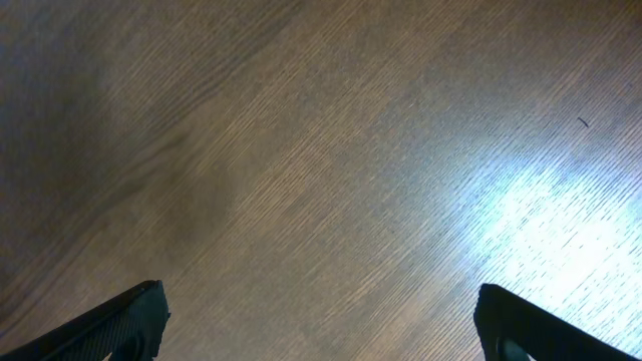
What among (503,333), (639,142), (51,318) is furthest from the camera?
(51,318)

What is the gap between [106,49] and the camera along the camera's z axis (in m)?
0.26

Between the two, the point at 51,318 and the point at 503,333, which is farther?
the point at 51,318

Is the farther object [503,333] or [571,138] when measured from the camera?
[571,138]

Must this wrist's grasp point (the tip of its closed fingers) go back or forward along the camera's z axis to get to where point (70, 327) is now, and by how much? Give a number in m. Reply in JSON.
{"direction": "back", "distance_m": 0.030}

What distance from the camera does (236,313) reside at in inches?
10.34

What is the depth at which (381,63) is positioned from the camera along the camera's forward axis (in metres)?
0.25

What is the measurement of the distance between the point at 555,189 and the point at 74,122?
1.271ft

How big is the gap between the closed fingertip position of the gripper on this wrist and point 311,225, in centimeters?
16.4

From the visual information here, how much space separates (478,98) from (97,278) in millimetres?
340

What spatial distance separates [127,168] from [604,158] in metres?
0.38

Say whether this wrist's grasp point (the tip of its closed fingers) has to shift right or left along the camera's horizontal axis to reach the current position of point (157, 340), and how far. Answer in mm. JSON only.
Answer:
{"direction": "left", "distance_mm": 46}

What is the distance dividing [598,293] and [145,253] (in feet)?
1.18

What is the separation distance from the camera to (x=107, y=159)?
0.868 feet

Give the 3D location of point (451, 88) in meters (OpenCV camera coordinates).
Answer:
(0.104, -0.070, 0.251)

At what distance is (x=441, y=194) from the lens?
0.831 feet

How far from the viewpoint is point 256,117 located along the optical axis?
258 mm

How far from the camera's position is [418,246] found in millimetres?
255

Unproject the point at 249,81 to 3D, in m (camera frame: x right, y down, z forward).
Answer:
(-0.055, -0.077, 0.258)

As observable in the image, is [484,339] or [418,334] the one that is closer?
[484,339]

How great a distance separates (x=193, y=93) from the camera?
0.854ft

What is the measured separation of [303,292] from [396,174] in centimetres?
11.9

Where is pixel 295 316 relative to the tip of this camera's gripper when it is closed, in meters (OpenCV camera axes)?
(-0.018, 0.075, 0.166)

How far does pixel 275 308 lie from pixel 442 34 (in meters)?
0.25

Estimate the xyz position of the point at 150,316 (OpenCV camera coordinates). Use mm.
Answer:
(-45, 37, 87)

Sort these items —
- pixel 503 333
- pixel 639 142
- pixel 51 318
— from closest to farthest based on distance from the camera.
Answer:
pixel 503 333
pixel 639 142
pixel 51 318

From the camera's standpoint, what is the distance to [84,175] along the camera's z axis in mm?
266
